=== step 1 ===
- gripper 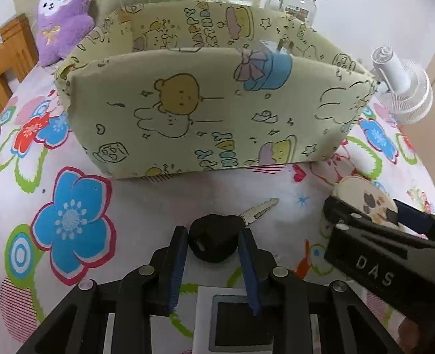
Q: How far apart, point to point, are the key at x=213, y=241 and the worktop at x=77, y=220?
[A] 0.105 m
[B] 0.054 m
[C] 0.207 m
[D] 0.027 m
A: A
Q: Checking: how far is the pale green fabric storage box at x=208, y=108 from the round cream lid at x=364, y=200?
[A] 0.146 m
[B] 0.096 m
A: A
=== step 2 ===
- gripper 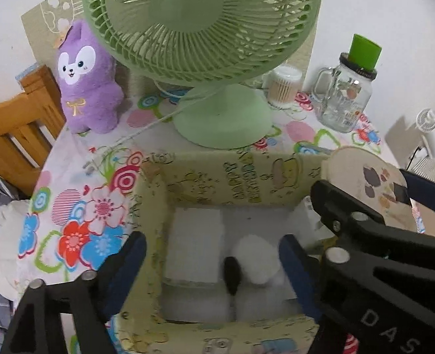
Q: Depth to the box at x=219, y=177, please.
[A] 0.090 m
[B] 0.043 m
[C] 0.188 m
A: C
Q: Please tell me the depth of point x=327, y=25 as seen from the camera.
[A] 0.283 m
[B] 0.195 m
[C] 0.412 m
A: A
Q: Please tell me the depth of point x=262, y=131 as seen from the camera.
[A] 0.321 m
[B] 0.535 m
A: A
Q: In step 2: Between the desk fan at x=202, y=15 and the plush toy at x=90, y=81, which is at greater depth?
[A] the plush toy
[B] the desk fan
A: A
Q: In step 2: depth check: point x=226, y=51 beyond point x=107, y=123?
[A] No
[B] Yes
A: A
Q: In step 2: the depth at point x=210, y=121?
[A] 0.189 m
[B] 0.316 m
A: B
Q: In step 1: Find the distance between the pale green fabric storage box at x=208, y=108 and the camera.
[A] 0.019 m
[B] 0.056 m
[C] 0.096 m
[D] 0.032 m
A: C
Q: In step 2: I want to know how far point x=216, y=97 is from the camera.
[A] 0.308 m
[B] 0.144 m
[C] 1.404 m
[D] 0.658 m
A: A
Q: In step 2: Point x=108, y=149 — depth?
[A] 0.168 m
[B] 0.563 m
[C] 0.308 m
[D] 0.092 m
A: C
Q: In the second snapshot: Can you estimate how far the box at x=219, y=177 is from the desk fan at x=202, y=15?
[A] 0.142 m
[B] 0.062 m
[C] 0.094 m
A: A
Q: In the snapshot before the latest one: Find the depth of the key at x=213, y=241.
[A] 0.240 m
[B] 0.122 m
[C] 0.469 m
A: B
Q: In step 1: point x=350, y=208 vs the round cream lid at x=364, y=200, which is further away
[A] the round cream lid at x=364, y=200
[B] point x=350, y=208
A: A
